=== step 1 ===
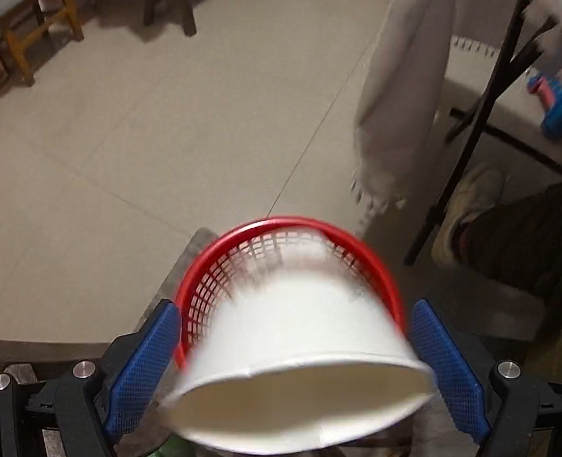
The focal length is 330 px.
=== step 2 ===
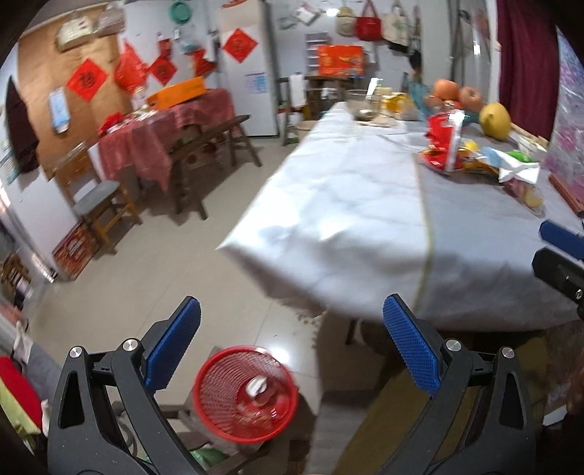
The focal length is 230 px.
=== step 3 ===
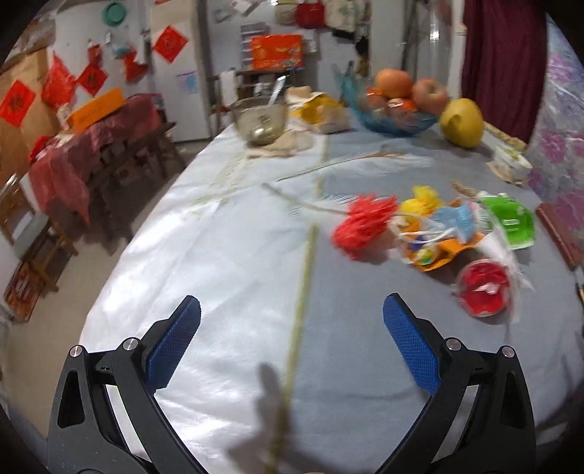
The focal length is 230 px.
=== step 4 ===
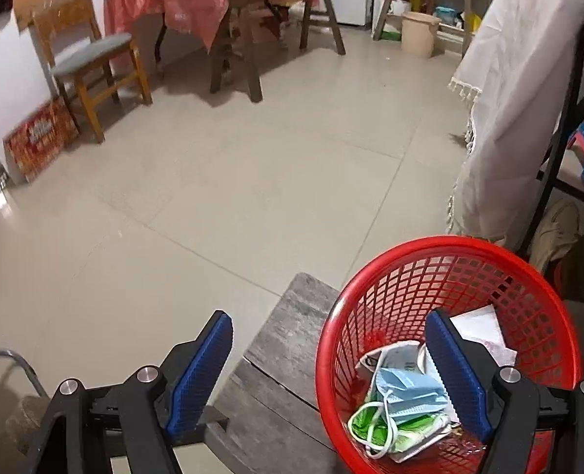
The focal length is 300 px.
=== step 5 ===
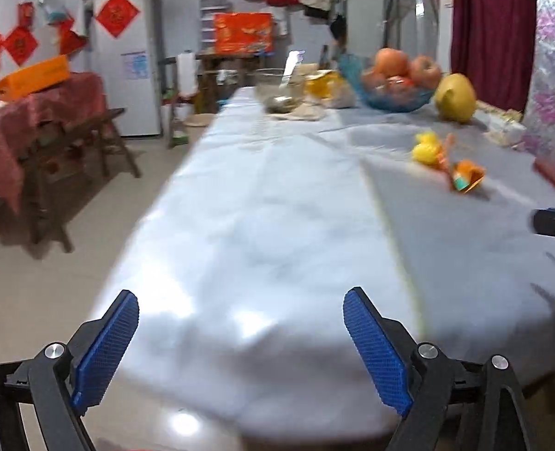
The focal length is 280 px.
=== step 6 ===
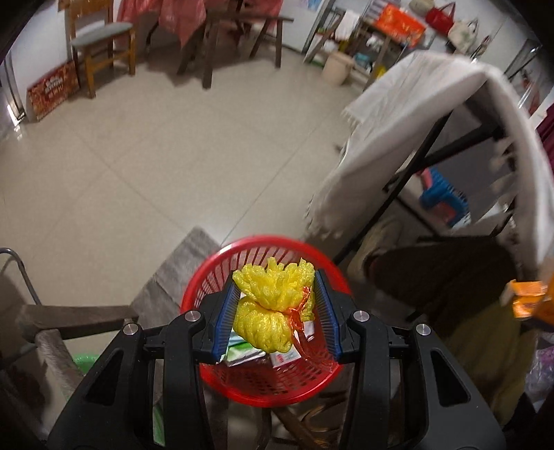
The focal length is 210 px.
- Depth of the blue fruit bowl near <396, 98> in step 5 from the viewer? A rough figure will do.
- Roughly 56 cm from the viewpoint.
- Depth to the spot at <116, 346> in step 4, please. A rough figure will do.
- Around 61 cm.
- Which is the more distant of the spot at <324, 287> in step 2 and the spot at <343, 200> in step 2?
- The spot at <343, 200> in step 2 is the farther one.
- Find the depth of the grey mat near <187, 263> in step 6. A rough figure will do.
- It's about 37 cm away.
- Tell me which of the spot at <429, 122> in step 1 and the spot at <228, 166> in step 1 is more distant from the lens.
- the spot at <228, 166> in step 1
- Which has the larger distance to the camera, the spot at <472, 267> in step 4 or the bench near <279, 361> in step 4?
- The more distant is the bench near <279, 361> in step 4.
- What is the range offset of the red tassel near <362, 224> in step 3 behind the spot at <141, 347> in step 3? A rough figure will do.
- 13 cm farther.
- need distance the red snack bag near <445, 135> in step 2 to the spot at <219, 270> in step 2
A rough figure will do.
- Straight line: 111 cm.
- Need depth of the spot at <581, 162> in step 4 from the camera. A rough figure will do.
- About 90 cm from the camera.
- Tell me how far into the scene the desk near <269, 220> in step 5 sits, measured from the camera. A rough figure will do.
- 24 cm, roughly.
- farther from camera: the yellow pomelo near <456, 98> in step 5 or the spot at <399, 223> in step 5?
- the yellow pomelo near <456, 98> in step 5
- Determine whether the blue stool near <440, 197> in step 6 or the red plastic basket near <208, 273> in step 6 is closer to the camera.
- Should be the red plastic basket.
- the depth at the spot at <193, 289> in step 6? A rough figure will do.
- I'd say 20 cm.
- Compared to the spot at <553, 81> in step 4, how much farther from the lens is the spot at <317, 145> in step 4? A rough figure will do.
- The spot at <317, 145> in step 4 sits 85 cm further back.
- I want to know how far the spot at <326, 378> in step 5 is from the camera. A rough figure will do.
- The camera is 15 cm from the spot at <326, 378> in step 5.
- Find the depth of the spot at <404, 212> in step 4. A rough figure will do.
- Looks like 79 cm.
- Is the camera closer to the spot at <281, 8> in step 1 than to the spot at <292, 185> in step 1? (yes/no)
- No.
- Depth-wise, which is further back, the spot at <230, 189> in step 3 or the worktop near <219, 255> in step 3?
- The spot at <230, 189> in step 3 is more distant.
